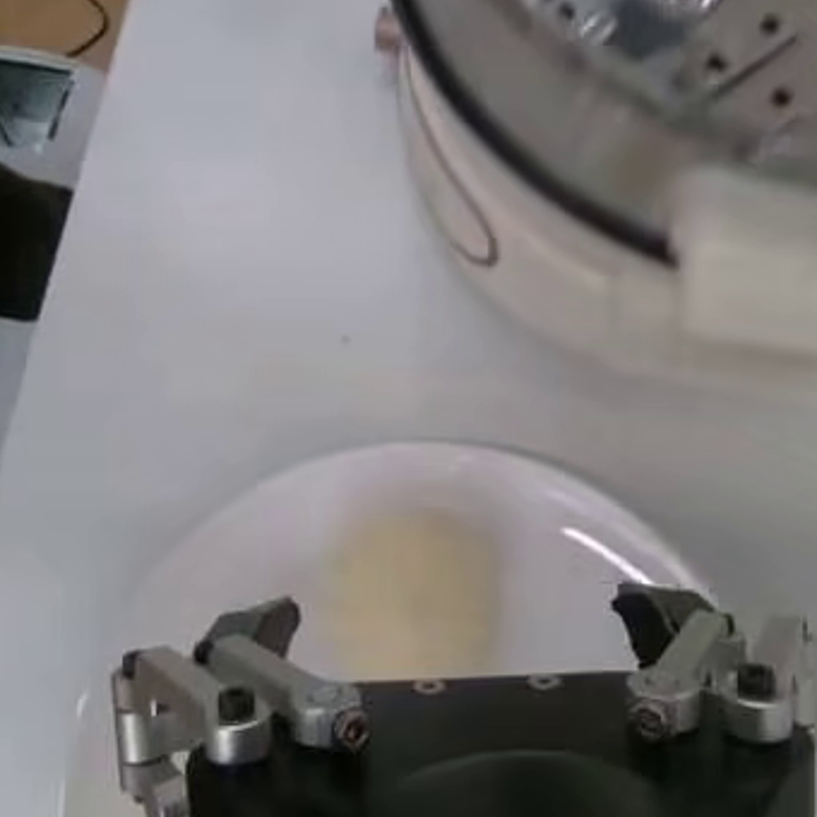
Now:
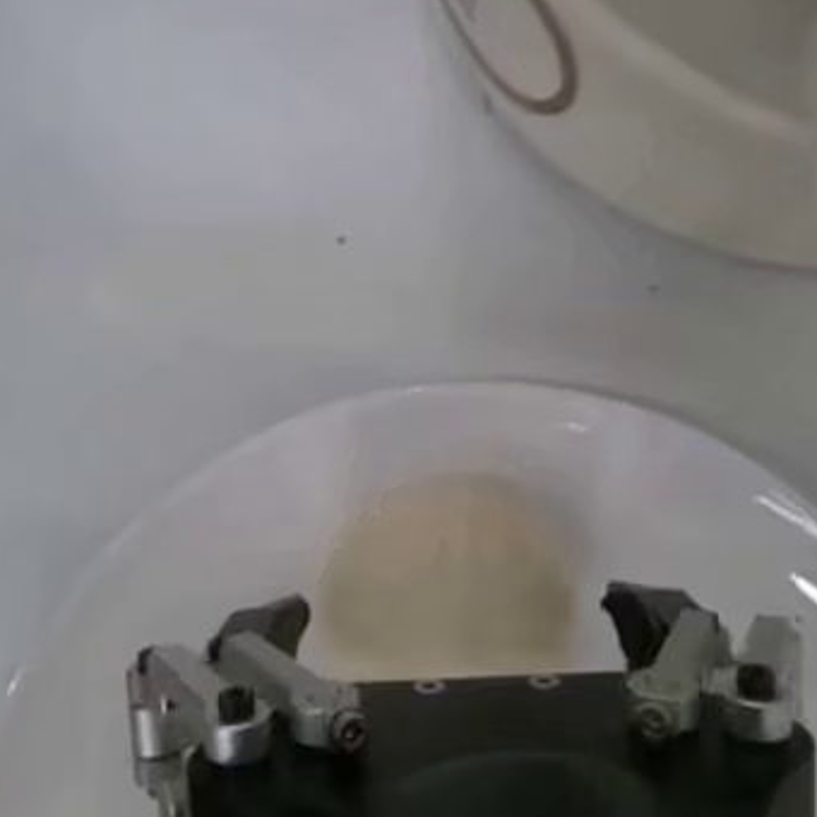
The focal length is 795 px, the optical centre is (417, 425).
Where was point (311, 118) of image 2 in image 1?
[324, 256]
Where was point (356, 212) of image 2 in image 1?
[353, 323]
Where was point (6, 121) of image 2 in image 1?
[110, 250]
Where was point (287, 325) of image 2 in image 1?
[302, 401]
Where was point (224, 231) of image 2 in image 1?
[260, 333]
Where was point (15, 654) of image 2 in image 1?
[100, 625]
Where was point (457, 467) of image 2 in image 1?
[416, 503]
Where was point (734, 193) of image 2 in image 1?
[599, 327]
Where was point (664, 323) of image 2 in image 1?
[566, 408]
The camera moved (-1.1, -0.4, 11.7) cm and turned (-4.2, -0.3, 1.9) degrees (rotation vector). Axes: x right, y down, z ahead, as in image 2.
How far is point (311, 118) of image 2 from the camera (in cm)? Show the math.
Match in image 1: (324, 256)
Lens distortion: small
Without the rotation = (324, 256) rotated by (4.2, 0.3, -1.9) degrees = (320, 197)
Disparity in y = 197 − 118 = 79 px
Pixels from centre = 197 − 425 = -228 px
Depth = (focal length × move down − pixels from centre × move ahead) / disparity = (795 × (-0.4) − (-228) × 11.7) / 79 = (-318 − (-2667.6)) / 79 = 2349.6 / 79 = 29.7 cm
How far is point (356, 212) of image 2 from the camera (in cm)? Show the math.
Match in image 1: (353, 323)
Lens distortion: small
Without the rotation = (353, 323) rotated by (4.2, 0.3, -1.9) degrees = (352, 265)
Disparity in y = 265 − 212 = 53 px
Pixels from centre = 265 − 425 = -160 px
Depth = (focal length × move down − pixels from centre × move ahead) / disparity = (795 × (-0.4) − (-160) × 11.7) / 53 = (-318 − (-1872)) / 53 = 1554 / 53 = 29.3 cm
